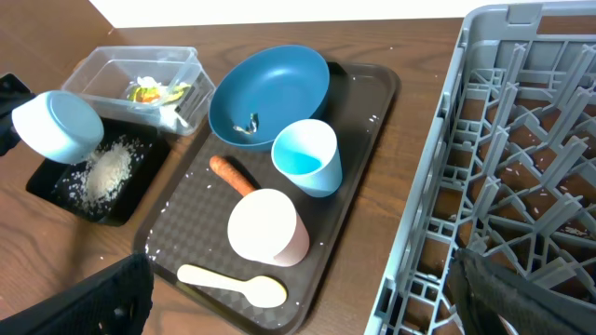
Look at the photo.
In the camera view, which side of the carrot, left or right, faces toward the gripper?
right

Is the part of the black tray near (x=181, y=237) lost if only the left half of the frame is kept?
no

